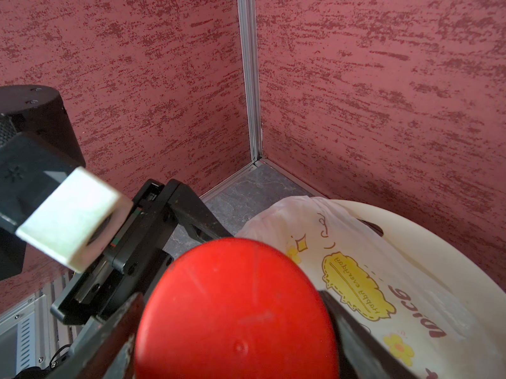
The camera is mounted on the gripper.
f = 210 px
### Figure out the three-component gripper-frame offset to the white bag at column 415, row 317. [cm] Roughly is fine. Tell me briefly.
About 22 cm right, 16 cm down and 10 cm forward.

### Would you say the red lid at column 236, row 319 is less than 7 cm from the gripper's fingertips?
yep

